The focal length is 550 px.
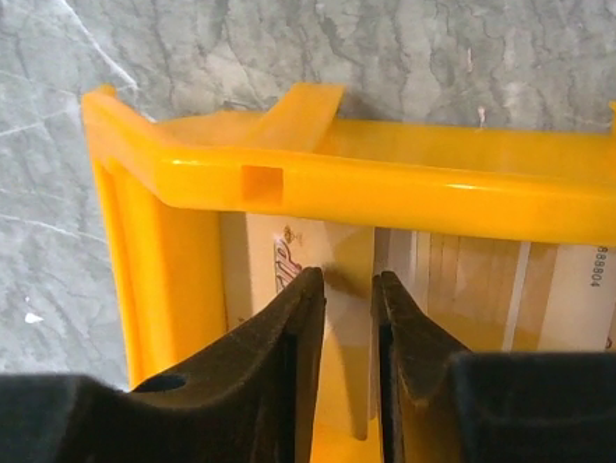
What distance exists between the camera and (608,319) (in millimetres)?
164

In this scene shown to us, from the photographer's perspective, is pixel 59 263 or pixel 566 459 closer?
pixel 566 459

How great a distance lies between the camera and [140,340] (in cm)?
15.8

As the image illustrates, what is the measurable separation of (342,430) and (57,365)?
113 millimetres

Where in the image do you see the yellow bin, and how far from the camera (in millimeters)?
(470,182), 86 millimeters

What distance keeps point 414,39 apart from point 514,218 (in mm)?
82

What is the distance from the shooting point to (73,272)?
20.1 cm

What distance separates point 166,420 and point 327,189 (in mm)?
52

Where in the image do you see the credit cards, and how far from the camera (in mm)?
[470,274], 168 mm

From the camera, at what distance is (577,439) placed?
0.030 metres

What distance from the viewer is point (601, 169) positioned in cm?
12.4

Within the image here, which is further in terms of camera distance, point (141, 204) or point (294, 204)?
point (141, 204)

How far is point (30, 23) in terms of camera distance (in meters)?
0.165

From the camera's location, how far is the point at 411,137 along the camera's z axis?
14.4 centimetres

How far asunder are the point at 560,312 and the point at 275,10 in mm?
125

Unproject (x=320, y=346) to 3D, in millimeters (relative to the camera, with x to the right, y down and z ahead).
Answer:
(4, 34, 164)

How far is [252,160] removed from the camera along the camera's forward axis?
9.1cm

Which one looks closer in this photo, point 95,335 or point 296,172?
point 296,172

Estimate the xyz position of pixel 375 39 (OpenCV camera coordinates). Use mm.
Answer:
(19, -54, 152)
